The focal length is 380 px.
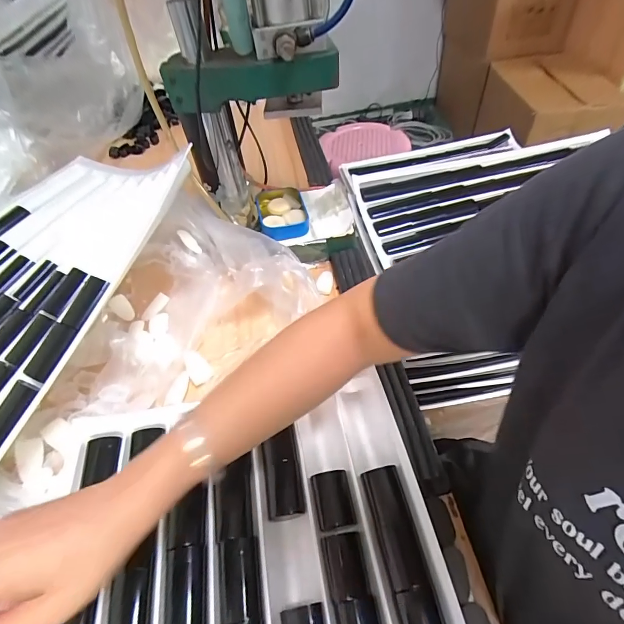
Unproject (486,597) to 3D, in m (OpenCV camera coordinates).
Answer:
(0.139, 0.227, 0.305)

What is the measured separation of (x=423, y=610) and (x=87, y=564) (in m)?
0.239

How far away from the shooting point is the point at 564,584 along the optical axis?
0.216 meters

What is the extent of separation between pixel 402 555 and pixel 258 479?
5.43 inches

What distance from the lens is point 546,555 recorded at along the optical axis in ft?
0.740

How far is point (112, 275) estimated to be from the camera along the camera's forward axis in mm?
391

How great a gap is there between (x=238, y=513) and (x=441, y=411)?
0.462m

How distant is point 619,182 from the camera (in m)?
0.183

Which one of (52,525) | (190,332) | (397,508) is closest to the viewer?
(52,525)

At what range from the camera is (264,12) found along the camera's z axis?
0.356m

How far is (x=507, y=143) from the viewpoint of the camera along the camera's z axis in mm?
1172

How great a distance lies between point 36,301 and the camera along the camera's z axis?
437 millimetres

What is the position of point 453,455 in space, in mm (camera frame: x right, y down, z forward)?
(177, 179, 476)

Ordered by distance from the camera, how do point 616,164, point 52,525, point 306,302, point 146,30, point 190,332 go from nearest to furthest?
point 616,164 < point 52,525 < point 306,302 < point 190,332 < point 146,30

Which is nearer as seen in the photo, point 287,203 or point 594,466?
point 594,466

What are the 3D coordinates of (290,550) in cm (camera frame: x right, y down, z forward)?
(-1.9, 20.7, 33.2)

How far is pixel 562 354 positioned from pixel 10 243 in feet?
2.028

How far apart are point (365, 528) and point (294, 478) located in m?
0.076

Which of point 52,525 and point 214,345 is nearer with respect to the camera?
point 52,525

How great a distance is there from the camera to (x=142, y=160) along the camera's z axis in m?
0.839

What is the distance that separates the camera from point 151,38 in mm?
1051

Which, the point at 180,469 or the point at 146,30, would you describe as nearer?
the point at 180,469

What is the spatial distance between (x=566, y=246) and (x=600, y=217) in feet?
0.065
